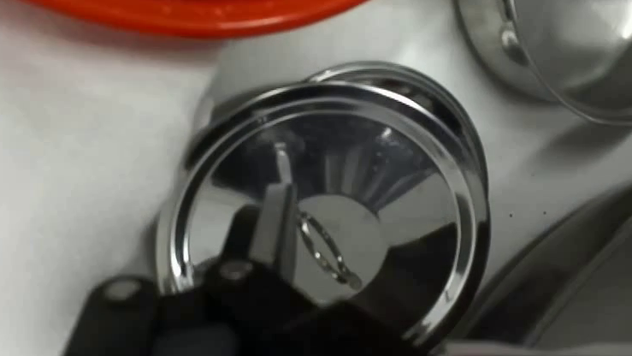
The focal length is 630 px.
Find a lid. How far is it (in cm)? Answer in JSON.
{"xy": [339, 138], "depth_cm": 18.5}
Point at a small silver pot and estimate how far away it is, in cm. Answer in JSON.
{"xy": [605, 35], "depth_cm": 23.1}
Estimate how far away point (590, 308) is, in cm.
24.4
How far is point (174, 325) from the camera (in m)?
0.11
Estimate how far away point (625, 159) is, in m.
0.25
